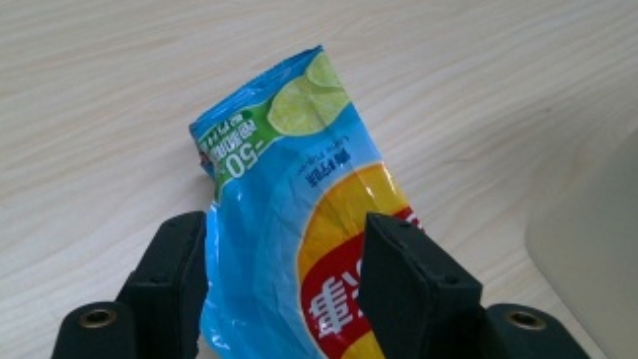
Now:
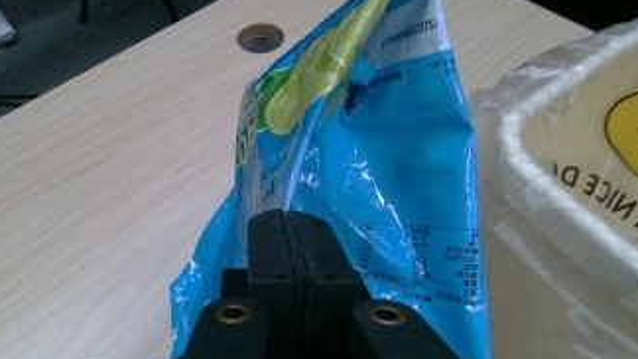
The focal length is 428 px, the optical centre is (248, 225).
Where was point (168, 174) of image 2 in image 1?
[242, 69]
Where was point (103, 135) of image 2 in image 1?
[173, 15]
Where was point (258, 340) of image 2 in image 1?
on the gripper
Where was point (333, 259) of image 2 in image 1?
on the gripper
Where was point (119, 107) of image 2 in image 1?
out of view
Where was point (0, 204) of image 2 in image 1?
[45, 62]
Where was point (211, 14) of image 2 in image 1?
out of view
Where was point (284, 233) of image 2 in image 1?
moved
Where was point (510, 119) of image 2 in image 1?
out of view
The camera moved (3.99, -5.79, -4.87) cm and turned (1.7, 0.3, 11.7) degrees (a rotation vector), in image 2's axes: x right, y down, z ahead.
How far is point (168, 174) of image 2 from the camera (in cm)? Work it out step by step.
Same point in image 1: (242, 69)
Lens distortion: small
Corrected for the turn = (242, 69) rotated by (-1.7, -0.3, -11.7) degrees = (210, 88)
Disparity in y = 88 - 174 = -86 px
Pixels from centre = 88 - 225 = -137 px
Depth = (focal length * move down - pixels from centre * move ahead) / disparity = (428 * (-5.79) - (-137) * (-4.87)) / (-86) = (-2478.12 - 667.19) / (-86) = -3145.31 / (-86) = 36.6 cm
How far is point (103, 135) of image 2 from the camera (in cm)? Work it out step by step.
Same point in image 1: (173, 15)
Lens distortion: small
Corrected for the turn = (173, 15) rotated by (-1.7, -0.3, -11.7) degrees = (132, 50)
Disparity in y = 50 - 135 = -85 px
Pixels from centre = 50 - 225 = -175 px
Depth = (focal length * move down - pixels from centre * move ahead) / disparity = (428 * (-5.79) - (-175) * (-4.87)) / (-85) = (-2478.12 - 852.25) / (-85) = -3330.37 / (-85) = 39.2 cm
